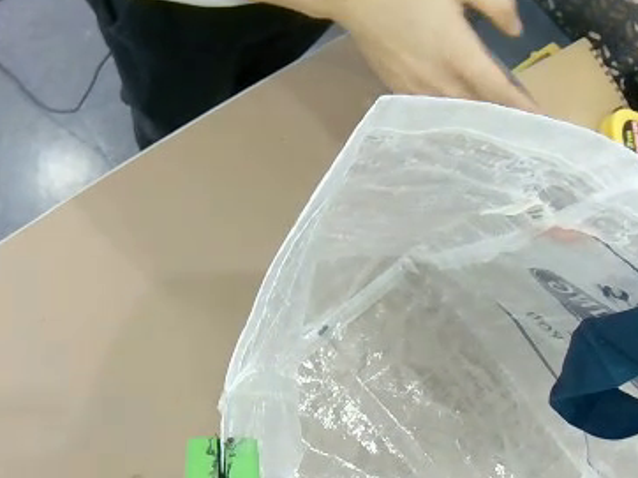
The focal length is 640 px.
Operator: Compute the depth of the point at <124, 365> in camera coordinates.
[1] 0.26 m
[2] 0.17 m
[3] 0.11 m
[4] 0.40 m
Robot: [4]
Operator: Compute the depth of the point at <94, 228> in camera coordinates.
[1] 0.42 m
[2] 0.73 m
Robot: [1]
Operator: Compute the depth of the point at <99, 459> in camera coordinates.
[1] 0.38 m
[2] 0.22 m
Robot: [1]
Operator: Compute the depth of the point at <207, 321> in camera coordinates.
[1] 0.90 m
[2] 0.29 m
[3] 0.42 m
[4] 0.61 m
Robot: [3]
